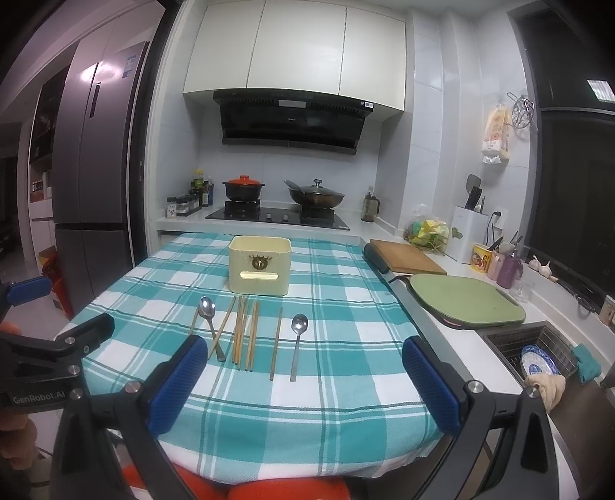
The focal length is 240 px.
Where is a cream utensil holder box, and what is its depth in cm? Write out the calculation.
Pixel: (259, 261)
Edge pixels: (229, 264), (290, 267)
Apparent span = √((290 − 229)² + (267 − 264)²) = 61 px
True span ≈ 15.7 cm
Depth = focal length × true span / apparent span = 240 × 15.7 / 61 = 61.8 cm
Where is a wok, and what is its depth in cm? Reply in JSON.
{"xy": [310, 197], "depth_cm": 120.8}
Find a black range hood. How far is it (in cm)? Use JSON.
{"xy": [295, 119], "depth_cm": 122.3}
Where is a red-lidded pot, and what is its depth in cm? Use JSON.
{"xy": [244, 188], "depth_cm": 122.2}
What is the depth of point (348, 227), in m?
1.261
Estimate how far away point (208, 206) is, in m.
1.481
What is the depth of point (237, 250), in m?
0.568
